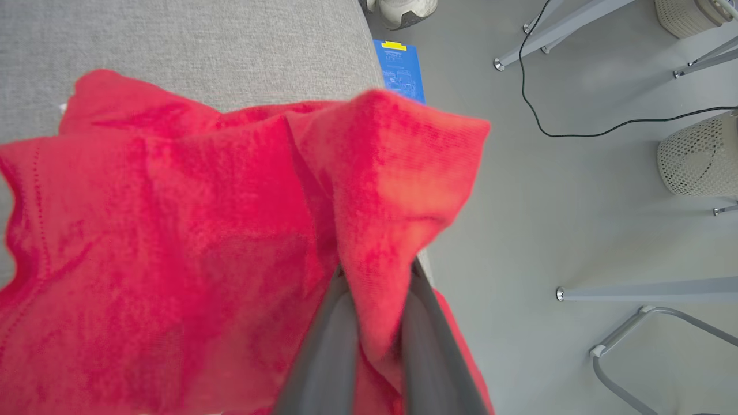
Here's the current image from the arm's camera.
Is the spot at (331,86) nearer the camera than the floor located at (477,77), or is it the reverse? the spot at (331,86)
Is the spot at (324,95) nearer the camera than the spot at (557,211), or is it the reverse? the spot at (324,95)
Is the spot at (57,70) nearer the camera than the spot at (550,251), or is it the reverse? the spot at (57,70)
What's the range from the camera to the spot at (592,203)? around 92.9 centimetres
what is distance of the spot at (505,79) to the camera around 87.8 centimetres
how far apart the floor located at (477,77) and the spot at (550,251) around 57.0 centimetres
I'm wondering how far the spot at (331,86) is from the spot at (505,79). around 86.2 centimetres
